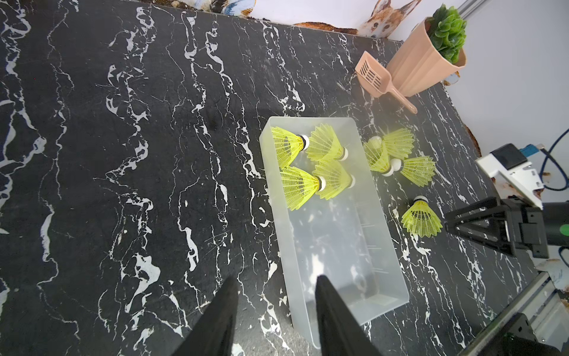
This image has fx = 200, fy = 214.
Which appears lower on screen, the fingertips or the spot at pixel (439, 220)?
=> the fingertips
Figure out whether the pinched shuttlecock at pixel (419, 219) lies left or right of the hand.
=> right
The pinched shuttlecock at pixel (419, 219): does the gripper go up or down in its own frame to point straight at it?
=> down
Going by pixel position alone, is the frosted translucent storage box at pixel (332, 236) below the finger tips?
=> no
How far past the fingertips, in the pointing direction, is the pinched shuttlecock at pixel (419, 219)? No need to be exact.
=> 26 centimeters
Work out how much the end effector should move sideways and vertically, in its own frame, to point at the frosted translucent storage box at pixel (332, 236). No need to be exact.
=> right 9 centimeters, then down 16 centimeters
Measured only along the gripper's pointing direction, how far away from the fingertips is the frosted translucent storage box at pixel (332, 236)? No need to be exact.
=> 20 centimeters
